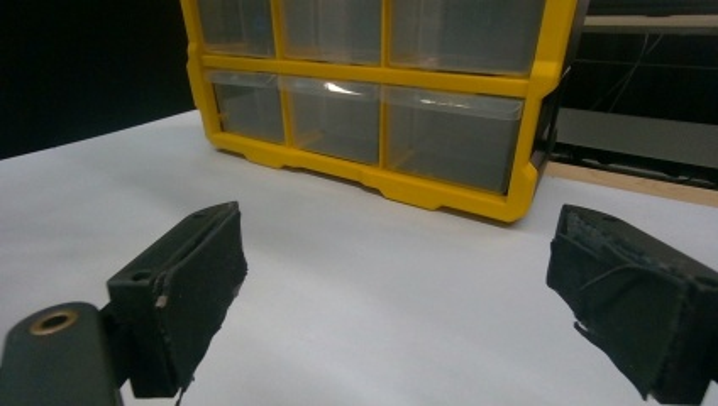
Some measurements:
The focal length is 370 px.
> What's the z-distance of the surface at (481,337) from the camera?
0.212m
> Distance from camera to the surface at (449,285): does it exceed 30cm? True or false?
false
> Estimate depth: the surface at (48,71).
0.638m
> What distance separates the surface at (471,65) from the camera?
0.278m
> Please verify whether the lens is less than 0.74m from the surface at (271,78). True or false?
true
